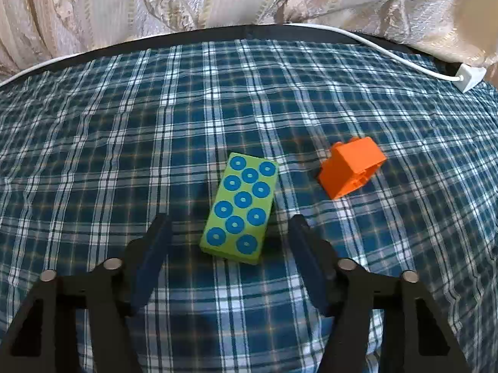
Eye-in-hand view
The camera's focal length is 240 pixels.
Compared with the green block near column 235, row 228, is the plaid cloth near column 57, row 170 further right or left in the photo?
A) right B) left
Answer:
B) left
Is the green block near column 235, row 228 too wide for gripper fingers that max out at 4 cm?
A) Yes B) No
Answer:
B) No
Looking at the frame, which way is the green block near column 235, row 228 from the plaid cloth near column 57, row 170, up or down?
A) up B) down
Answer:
B) down
